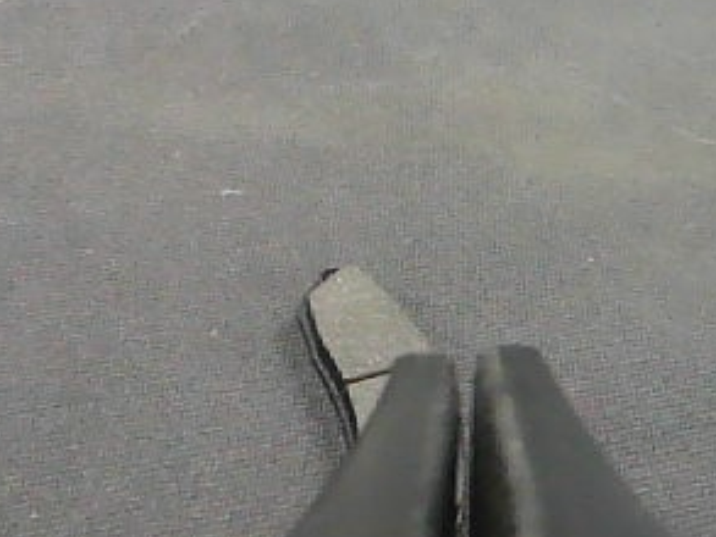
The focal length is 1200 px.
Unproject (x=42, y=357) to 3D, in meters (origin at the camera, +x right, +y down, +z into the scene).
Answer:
(-0.101, 0.028, 0.408)

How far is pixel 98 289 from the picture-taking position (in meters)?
0.431

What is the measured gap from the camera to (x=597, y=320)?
0.440 metres

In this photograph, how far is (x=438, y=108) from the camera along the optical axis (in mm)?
523

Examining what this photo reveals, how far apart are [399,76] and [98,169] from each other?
14.1 centimetres

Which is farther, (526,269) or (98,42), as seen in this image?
(98,42)

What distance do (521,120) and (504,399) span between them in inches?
16.69

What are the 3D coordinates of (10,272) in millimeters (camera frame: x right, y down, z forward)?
(-119, 0, 434)

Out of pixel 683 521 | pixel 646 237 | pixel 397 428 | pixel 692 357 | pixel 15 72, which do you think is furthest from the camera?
pixel 15 72

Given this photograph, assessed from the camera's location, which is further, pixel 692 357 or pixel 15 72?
pixel 15 72

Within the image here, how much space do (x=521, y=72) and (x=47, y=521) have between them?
0.293 meters

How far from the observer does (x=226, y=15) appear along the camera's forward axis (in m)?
0.559

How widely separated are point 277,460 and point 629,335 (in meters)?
0.136

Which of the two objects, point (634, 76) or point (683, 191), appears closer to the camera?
point (683, 191)

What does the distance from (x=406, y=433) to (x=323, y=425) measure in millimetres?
301

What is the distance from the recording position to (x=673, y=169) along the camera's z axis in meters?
0.506

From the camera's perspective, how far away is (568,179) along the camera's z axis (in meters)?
0.496

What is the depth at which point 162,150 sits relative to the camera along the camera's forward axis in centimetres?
48.6

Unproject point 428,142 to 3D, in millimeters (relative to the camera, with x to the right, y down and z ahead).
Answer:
(29, -53, 505)

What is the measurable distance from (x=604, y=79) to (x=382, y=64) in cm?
10.5

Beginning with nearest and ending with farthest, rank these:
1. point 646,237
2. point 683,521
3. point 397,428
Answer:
point 397,428 < point 683,521 < point 646,237

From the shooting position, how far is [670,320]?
443 millimetres

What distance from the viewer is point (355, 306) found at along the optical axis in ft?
1.376
